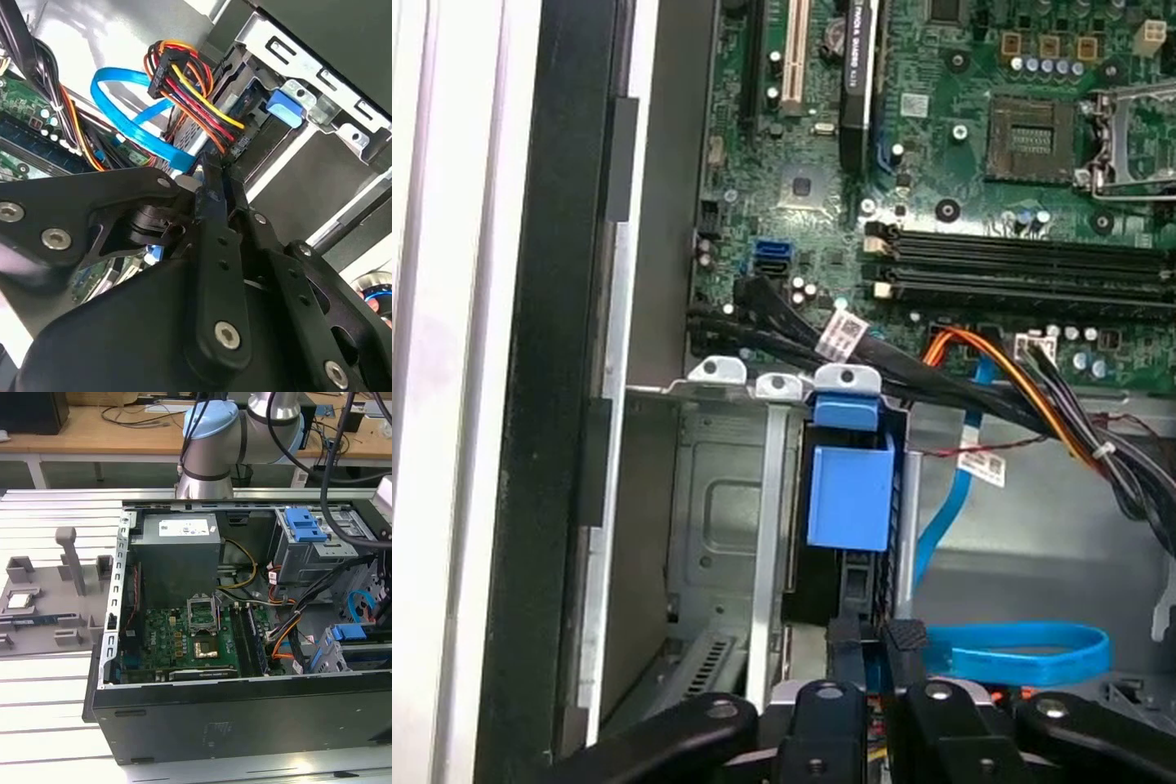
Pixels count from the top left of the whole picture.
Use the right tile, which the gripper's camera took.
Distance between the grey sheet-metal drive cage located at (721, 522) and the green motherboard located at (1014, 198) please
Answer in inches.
roughly 8.5 in
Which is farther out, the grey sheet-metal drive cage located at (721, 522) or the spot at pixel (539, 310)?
the grey sheet-metal drive cage located at (721, 522)
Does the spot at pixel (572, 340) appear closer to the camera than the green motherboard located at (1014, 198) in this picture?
yes
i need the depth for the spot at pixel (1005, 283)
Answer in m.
roughly 0.296 m
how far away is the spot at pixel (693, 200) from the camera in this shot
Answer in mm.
roughly 307 mm
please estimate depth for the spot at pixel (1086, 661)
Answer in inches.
roughly 6.5 in
